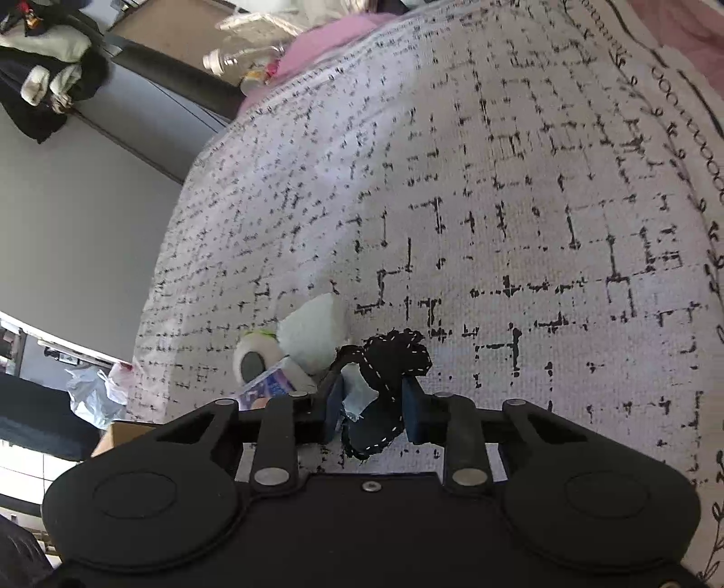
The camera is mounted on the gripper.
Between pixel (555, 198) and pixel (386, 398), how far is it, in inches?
Estimated: 5.5in.
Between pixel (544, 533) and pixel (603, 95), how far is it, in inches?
Estimated: 10.1in.
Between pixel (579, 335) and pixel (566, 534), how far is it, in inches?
Estimated: 4.9in.
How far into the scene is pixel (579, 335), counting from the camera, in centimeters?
Roughly 13.9cm.
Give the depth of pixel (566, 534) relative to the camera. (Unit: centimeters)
3.7cm or so.
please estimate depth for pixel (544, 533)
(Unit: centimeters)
Close to 3.8cm.
